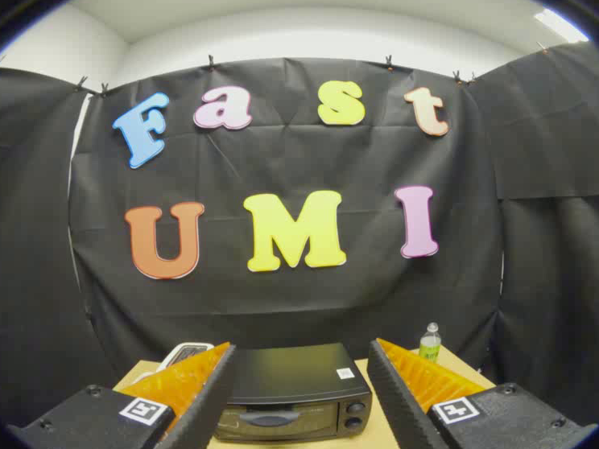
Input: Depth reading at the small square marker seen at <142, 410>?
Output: 5.0 cm.
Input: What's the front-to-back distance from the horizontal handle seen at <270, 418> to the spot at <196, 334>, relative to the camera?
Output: 52.0 cm.
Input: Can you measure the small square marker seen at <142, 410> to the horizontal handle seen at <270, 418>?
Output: 39.4 cm.
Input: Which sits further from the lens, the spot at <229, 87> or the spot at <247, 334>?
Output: The spot at <229, 87>.
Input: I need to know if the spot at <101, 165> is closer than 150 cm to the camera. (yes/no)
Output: Yes.
